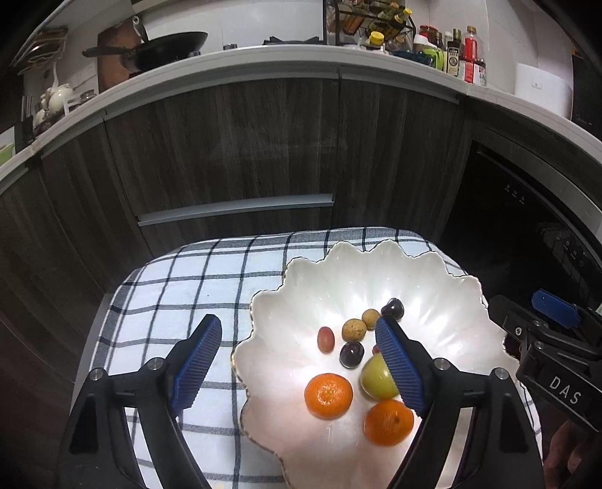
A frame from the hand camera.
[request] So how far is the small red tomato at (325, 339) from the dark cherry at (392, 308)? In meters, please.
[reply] 0.086 m or so.
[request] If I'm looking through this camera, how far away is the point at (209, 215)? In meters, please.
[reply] 0.598 m, roughly.
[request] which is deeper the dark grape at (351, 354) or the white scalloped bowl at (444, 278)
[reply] The white scalloped bowl is the farther one.
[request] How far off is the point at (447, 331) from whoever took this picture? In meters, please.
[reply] It's roughly 0.230 m from the lens.
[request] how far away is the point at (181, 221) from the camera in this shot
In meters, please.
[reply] Its depth is about 0.598 m.
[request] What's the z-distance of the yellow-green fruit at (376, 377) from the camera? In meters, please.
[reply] Roughly 0.173 m from the viewpoint.
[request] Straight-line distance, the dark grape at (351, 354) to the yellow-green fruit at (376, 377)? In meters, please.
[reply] Looks like 0.043 m.
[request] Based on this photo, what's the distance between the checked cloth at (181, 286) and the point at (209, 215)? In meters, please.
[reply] 0.337 m
